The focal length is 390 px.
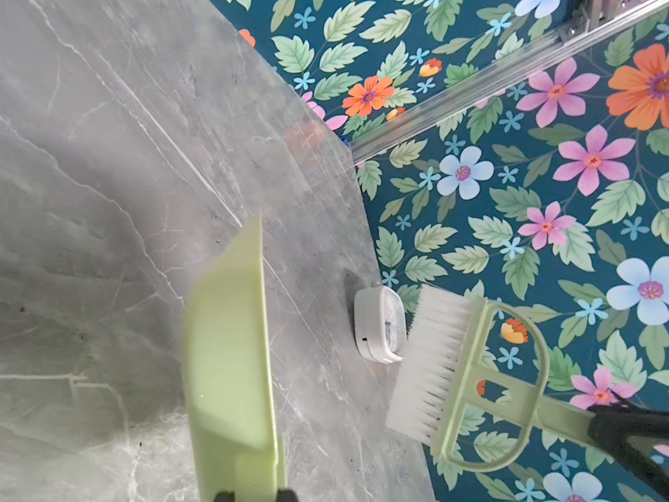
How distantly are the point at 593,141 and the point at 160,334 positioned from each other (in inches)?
27.61

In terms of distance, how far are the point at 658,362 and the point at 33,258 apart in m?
0.732

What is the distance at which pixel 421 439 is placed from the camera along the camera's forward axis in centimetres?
28.5

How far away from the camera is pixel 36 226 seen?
177 mm

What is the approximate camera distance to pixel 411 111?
2.589ft

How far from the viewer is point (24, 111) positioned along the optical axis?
0.633ft

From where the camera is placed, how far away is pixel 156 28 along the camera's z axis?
0.333 meters

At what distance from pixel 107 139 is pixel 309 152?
0.362 meters

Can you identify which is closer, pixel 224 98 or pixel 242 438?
pixel 242 438

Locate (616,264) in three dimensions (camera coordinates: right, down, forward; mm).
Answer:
(390, 24, 649)

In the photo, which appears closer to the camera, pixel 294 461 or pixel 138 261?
pixel 138 261

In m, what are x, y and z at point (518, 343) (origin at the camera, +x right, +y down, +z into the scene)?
(0.281, 0.141, 0.675)

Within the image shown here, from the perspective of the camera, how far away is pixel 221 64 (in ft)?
1.382

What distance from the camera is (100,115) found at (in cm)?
24.2

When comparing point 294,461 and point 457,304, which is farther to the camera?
point 294,461

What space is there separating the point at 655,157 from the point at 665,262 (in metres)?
0.138

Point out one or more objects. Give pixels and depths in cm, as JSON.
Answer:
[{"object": "green brush", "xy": [449, 372], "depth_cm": 28.4}]

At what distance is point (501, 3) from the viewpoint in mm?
643
